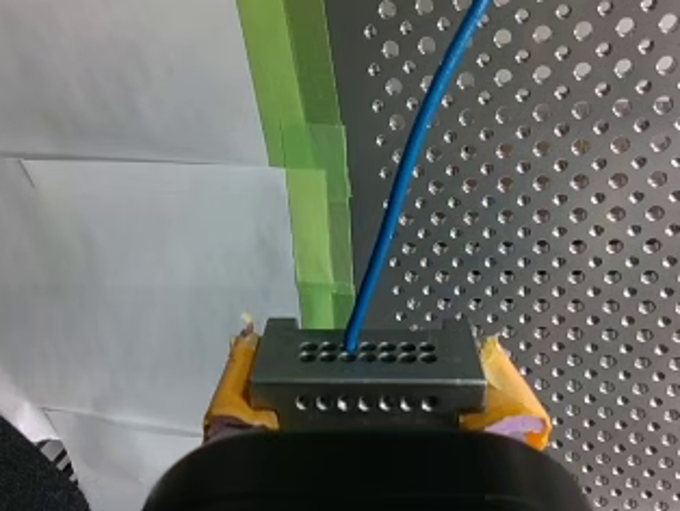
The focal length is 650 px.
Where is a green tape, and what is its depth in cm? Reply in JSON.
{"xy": [282, 16], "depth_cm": 36.4}
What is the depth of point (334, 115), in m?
0.383
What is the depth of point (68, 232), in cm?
47.9
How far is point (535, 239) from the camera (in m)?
0.388
